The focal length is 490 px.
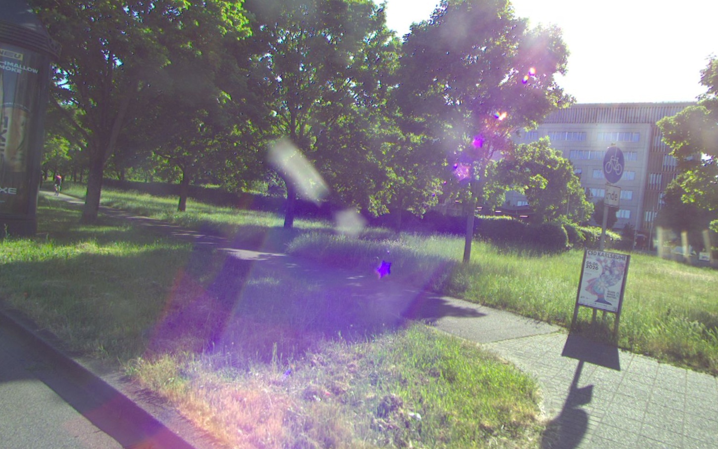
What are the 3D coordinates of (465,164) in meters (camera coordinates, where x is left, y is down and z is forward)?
(-3.86, -2.09, 17.38)

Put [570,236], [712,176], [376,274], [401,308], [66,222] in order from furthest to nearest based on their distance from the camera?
[570,236] > [66,222] > [712,176] > [376,274] > [401,308]

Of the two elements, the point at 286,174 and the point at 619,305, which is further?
the point at 286,174

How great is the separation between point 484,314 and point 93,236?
9804 millimetres

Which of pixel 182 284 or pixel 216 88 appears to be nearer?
pixel 182 284

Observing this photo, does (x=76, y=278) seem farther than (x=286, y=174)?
No

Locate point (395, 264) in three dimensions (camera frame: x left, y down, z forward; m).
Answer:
(-0.87, 0.90, 11.33)

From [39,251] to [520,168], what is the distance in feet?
44.3

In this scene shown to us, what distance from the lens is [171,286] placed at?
22.6ft

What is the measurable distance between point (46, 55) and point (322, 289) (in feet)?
27.3

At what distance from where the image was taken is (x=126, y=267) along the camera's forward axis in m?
7.88

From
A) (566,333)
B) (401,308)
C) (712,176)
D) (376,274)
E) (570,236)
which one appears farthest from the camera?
(570,236)

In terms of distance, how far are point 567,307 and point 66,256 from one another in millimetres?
8502

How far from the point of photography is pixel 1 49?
35.9ft

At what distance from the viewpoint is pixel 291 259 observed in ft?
43.5

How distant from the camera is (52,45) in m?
11.6

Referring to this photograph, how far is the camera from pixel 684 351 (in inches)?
243

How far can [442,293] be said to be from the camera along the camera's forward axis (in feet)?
31.2

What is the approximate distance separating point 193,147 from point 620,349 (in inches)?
830

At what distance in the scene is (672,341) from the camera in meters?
6.39

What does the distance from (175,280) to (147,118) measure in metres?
14.7

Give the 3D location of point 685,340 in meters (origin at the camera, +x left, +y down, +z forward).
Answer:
(-4.54, 1.56, 6.38)

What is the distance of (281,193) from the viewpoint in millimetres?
25269
